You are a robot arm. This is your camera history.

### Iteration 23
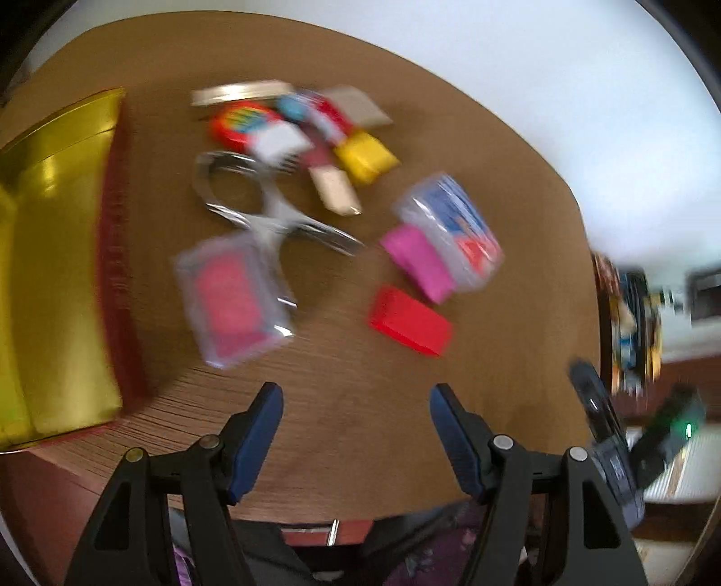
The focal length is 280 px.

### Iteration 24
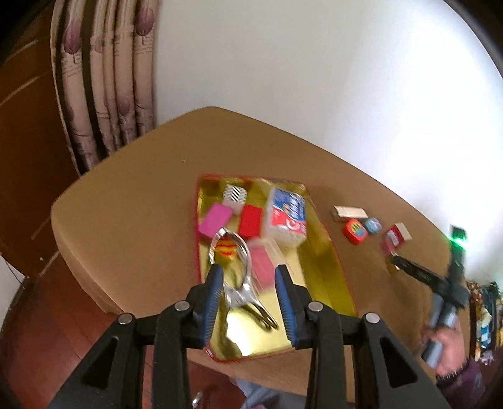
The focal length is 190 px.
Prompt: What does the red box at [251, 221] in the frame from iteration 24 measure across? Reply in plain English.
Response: Side to side, the width of the red box at [251, 221] in the frame from iteration 24 is about 31 mm.

